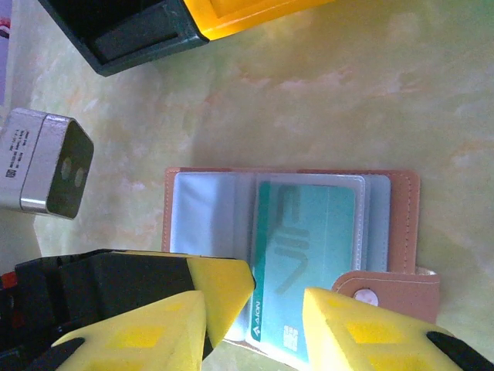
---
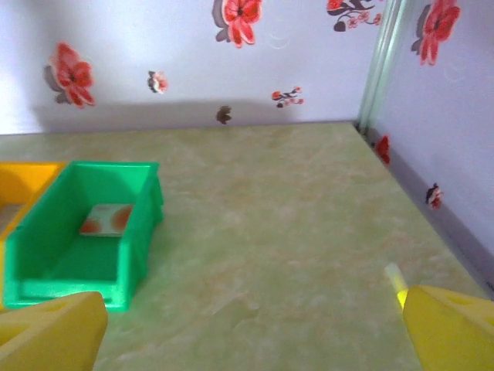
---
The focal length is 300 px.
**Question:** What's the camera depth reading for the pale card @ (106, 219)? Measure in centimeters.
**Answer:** 40.3

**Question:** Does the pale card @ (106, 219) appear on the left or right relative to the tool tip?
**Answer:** left

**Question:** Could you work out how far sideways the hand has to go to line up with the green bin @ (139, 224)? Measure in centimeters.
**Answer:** left 11.9

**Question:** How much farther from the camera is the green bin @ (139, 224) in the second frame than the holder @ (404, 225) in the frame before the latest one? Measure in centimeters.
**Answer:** 19.2

